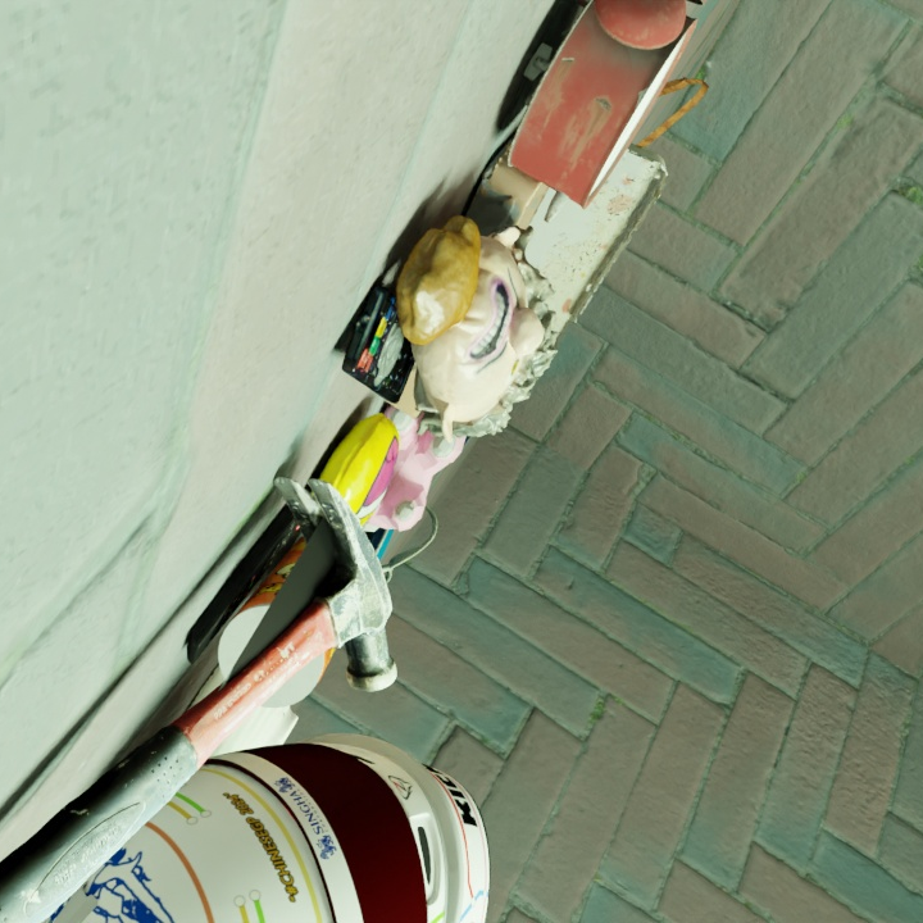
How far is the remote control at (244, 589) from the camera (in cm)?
70.8
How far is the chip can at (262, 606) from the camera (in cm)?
77.7
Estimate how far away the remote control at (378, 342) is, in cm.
63.3
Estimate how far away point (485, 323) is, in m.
0.590
